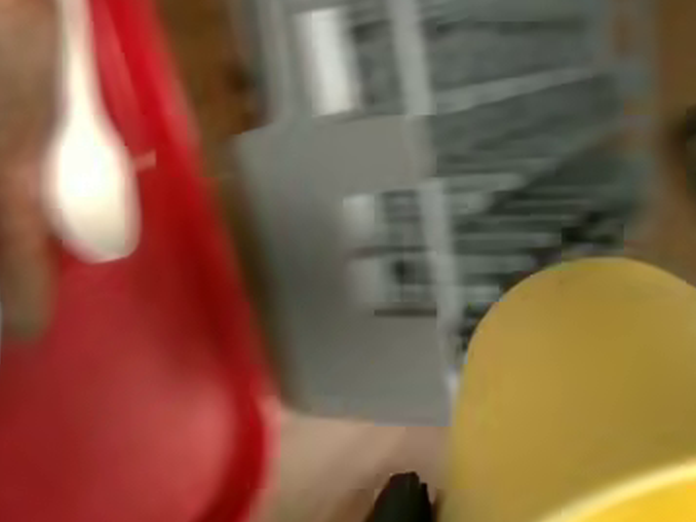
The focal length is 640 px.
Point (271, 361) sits 13.8 in from the camera.
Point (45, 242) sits 9.1 in from the camera.
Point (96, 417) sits 10.4 in from the camera.
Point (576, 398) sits 2.8 in from the camera.
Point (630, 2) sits 24.7 in from the camera.
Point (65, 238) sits 9.7 in from the camera.
